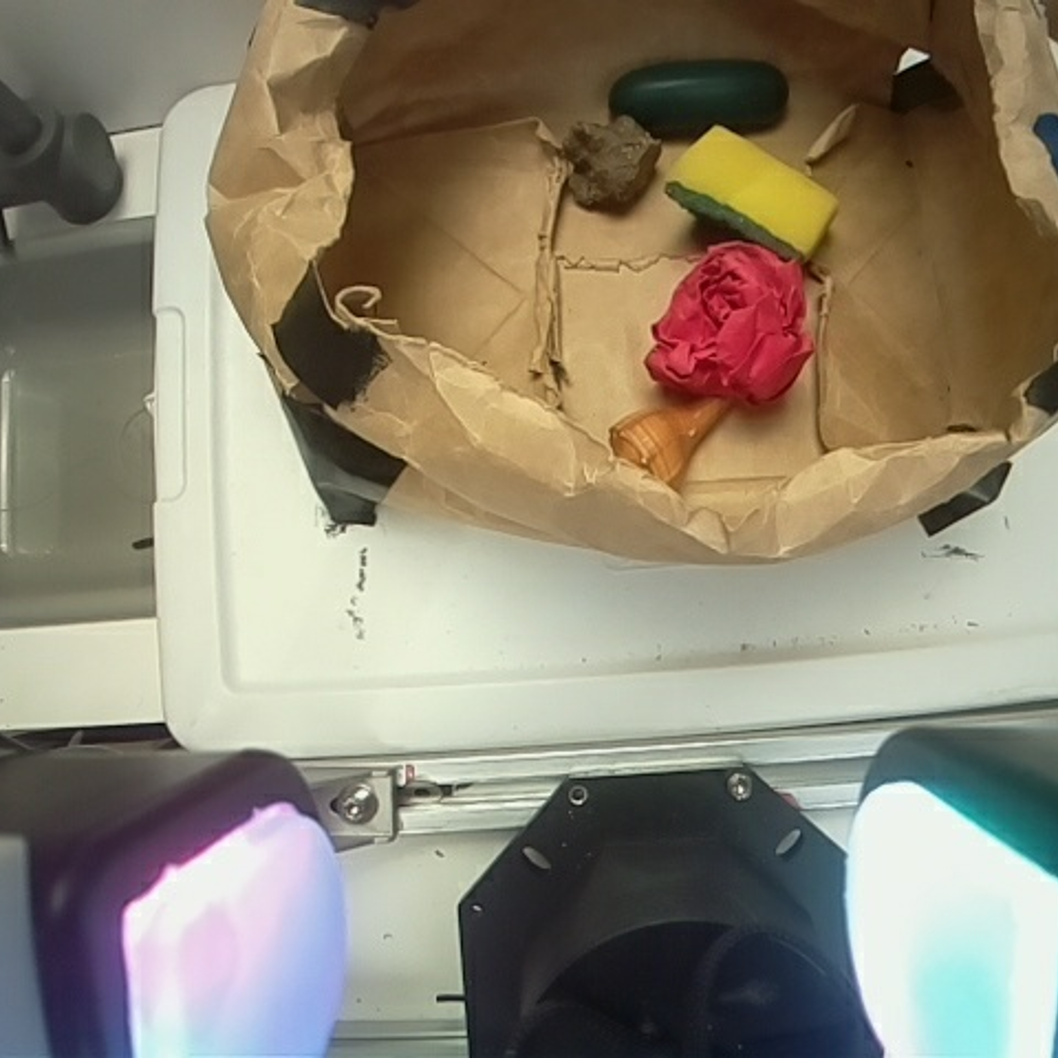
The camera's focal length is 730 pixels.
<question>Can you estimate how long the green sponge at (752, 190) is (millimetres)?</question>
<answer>60 mm</answer>
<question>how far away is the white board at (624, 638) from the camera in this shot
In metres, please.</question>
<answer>0.29 m</answer>
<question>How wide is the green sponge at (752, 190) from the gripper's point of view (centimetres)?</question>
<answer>3 cm</answer>
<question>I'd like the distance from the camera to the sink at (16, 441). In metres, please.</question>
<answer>0.38 m</answer>
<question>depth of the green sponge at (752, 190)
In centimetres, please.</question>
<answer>26 cm</answer>
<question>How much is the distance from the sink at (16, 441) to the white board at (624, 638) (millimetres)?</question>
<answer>351 mm</answer>
